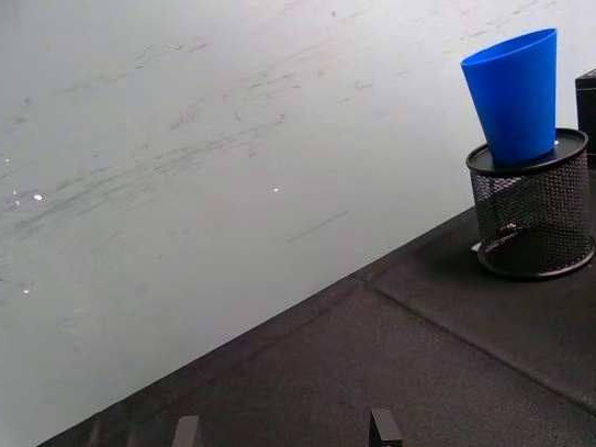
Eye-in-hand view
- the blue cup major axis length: 3.8 inches.
